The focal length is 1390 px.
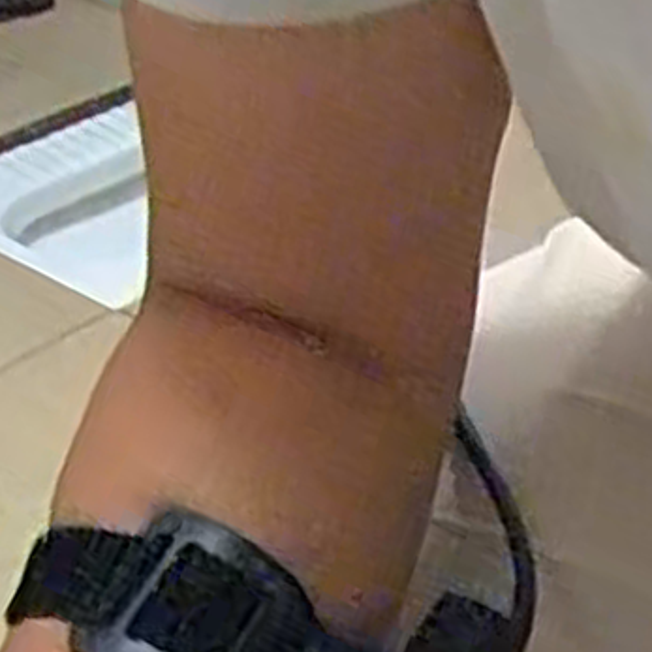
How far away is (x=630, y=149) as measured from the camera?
9.72 inches

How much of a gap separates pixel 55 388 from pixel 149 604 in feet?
2.71

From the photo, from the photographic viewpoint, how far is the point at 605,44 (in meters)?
0.23

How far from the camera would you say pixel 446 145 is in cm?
33.0

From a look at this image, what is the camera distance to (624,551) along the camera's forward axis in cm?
40.1

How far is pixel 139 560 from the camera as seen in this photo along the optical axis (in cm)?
28.3

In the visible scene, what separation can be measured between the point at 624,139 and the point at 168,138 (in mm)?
110

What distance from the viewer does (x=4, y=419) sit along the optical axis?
3.366 feet

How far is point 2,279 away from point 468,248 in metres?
1.22

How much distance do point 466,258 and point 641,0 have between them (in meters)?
0.12

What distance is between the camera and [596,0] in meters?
0.23

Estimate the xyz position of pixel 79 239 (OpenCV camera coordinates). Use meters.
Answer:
(-0.228, -0.080, 1.283)

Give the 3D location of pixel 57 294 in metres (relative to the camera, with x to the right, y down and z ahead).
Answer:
(-0.292, -0.035, 1.514)

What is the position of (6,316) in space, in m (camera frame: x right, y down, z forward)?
(-0.334, -0.010, 1.455)

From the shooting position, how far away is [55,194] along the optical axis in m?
1.33

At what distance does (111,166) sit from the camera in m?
1.37
